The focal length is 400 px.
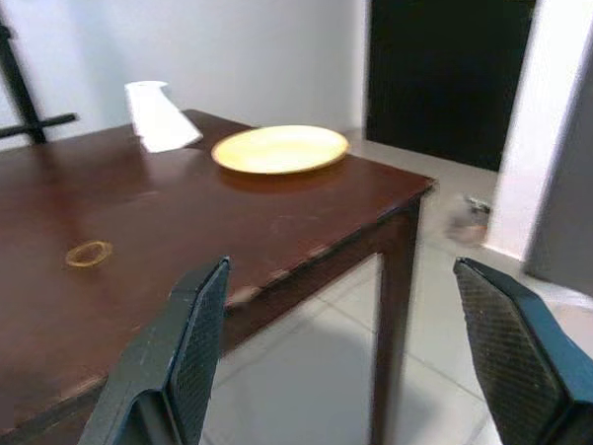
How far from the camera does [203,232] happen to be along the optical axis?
0.443m

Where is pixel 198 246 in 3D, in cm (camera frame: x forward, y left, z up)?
(41.9, 10.2, -2.5)

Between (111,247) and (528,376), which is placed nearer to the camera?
(528,376)

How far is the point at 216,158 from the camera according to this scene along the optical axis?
617 mm

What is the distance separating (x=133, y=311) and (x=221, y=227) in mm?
145

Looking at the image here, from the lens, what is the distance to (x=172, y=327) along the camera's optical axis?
3.11 inches

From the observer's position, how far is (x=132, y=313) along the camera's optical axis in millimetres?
335

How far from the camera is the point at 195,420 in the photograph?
0.261ft

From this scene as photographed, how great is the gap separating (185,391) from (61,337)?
0.295 metres

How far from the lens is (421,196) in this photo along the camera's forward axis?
52.5cm

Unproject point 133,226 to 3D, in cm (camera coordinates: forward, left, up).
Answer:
(45.9, 18.7, -0.4)

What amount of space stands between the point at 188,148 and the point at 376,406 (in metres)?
0.589

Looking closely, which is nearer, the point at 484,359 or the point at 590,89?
the point at 484,359

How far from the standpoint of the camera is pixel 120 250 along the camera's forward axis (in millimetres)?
417

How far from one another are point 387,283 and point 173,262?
339 millimetres

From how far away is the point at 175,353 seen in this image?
73mm

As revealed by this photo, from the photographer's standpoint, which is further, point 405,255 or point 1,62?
point 1,62
